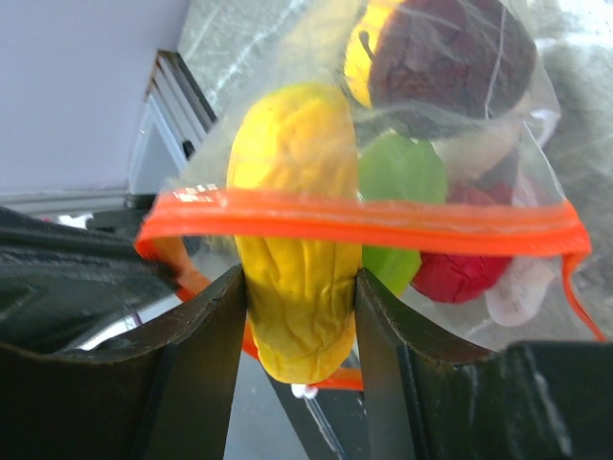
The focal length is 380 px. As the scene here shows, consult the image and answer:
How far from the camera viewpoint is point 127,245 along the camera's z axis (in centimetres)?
11.4

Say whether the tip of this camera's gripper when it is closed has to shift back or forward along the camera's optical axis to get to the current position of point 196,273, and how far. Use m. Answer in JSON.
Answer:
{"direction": "back", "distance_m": 0.026}

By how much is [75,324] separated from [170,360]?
0.071 m

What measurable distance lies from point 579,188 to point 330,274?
0.170 metres

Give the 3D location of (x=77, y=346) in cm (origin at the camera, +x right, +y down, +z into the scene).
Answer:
(-7.9, 3.9, 12.4)

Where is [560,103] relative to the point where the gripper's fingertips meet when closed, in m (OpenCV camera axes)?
(0.145, -0.089, 0.062)

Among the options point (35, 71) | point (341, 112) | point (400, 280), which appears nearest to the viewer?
point (341, 112)

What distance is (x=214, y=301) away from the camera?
0.343ft

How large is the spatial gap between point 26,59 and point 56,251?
1.677 ft

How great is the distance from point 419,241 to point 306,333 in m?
0.065

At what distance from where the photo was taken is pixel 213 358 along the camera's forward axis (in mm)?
97

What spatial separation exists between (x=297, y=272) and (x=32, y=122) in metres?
0.601

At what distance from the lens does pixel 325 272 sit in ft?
0.417

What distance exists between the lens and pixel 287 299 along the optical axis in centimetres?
13.0

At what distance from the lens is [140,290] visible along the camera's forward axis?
4.49 inches

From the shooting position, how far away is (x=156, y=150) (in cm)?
60.5

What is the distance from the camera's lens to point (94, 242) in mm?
112

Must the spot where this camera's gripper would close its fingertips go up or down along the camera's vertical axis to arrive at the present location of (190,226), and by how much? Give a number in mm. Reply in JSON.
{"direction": "up", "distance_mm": 19}

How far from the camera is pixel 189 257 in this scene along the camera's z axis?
0.120m

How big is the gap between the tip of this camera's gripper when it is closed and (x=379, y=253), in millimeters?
34

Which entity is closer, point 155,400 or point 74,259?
point 155,400

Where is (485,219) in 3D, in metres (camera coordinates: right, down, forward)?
(0.042, -0.002, 0.092)

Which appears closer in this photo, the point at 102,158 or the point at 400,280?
the point at 400,280

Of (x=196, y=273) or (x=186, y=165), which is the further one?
(x=186, y=165)

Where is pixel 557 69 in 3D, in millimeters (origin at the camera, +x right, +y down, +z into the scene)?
(138, -90, 210)

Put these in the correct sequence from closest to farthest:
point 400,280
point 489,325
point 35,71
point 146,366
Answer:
point 146,366
point 400,280
point 489,325
point 35,71

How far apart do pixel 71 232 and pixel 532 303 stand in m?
0.247
